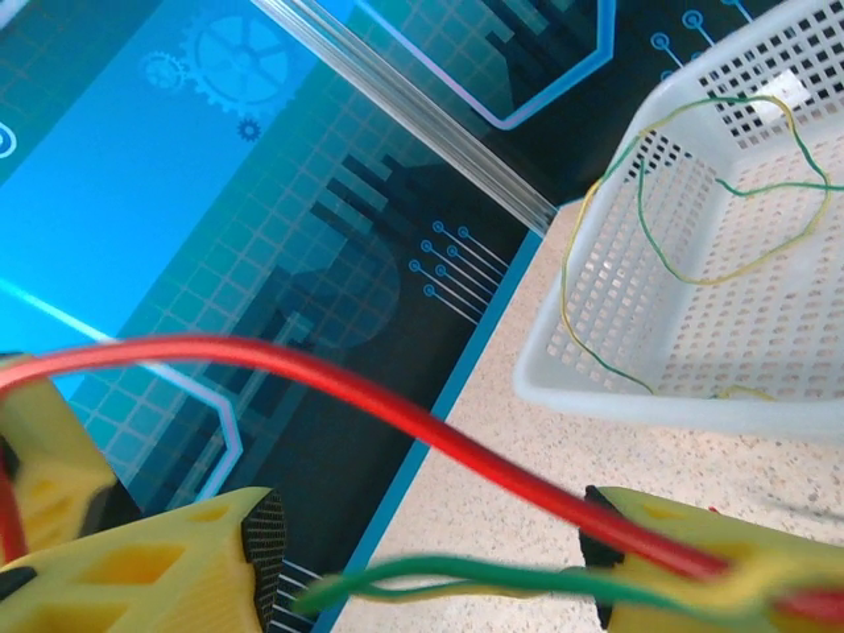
### fingertips to the basket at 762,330 under 50 centimeters?
(A) Yes
(B) No
(A) Yes

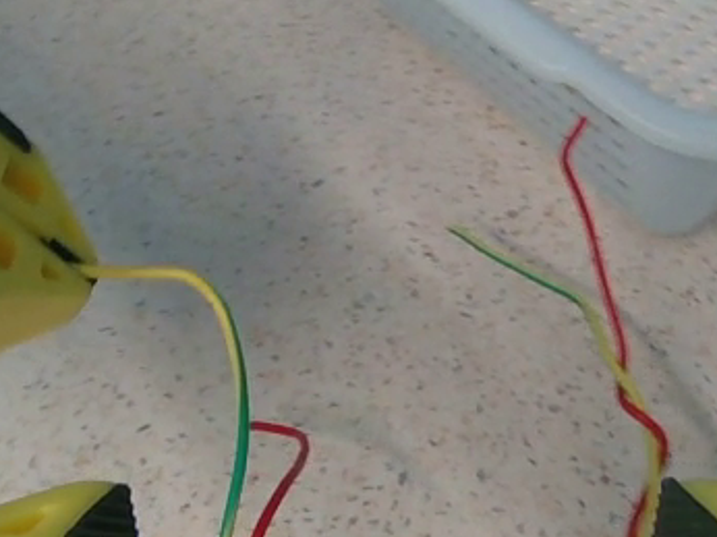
### fingertips to the basket at 575,15 under 61 centimeters?
(A) No
(B) Yes
(B) Yes

